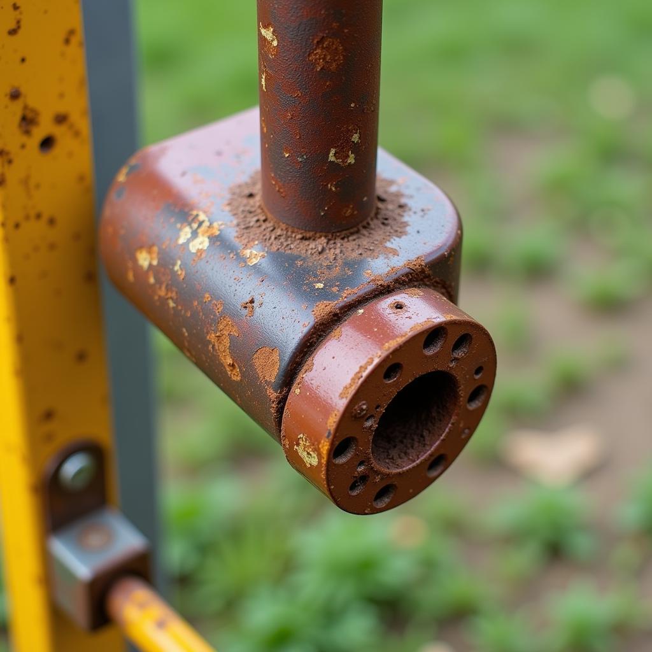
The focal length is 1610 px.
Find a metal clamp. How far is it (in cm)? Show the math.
Position in the image: (87, 537)
Edges: (76, 444), (99, 626)
Apparent span = sqrt((99 - 76)**2 + (626 - 444)**2) = 183 px
True span ~ 6.8 cm
Depth = focal length * true span / apparent span = 1610 * 6.8 / 183 = 59.8 cm
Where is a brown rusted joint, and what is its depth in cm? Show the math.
Position in the image: (388, 399)
Edges: (318, 487), (461, 311)
Apparent span = sqrt((461 - 318)**2 + (487 - 311)**2) = 227 px
True span ~ 6.2 cm
Depth = focal length * true span / apparent span = 1610 * 6.2 / 227 = 44.0 cm
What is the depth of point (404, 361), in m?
0.434
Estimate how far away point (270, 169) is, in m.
0.470
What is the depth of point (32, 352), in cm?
54.3
